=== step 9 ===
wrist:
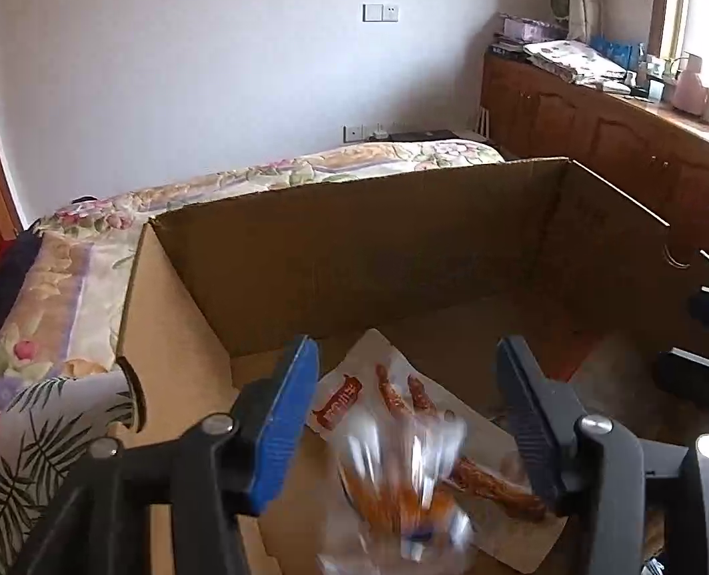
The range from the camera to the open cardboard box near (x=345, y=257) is 0.27 metres.
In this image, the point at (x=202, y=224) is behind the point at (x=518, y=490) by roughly 0.04 metres.
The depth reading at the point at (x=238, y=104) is 1.67 metres.
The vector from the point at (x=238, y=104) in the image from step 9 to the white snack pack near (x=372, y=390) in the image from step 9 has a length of 1.76 metres.
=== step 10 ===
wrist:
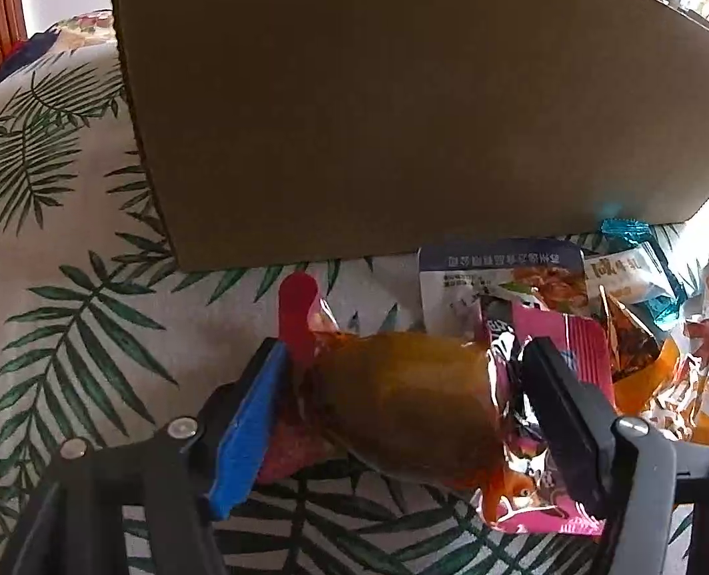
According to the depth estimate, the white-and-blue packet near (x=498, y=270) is 0.14 metres from the camera.
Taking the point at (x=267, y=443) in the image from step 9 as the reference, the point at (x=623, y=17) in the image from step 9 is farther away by 1.17 metres.
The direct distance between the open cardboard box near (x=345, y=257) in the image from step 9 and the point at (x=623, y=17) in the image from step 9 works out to 1.95 metres.
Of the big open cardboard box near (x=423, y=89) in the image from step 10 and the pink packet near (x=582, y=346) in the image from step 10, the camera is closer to the big open cardboard box.
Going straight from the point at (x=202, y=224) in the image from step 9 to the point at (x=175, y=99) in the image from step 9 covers 1.70 metres.
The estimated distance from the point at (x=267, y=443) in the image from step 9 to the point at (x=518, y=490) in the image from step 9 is 0.17 metres.
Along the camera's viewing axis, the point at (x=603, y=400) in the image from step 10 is 0.08 metres out.
